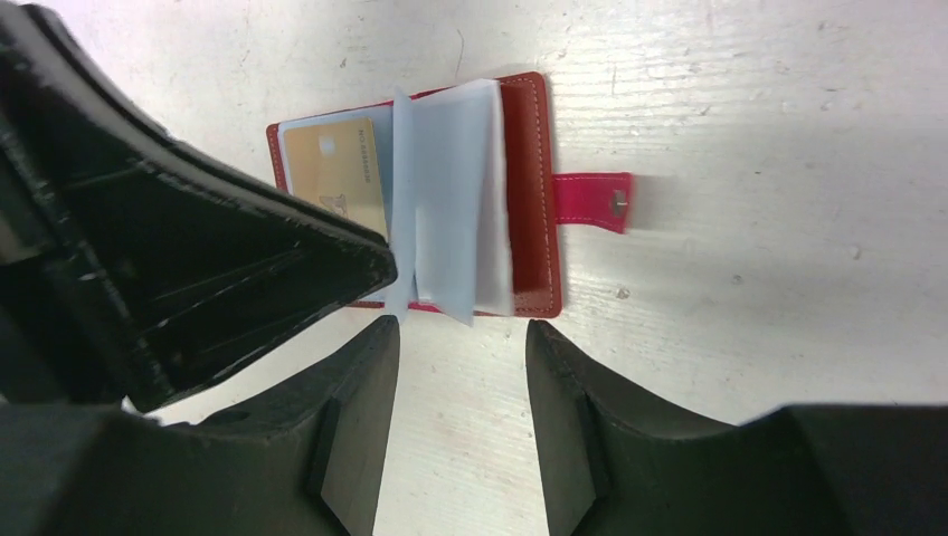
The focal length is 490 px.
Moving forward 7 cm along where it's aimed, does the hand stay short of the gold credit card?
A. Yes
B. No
A
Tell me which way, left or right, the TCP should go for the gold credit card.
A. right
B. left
B
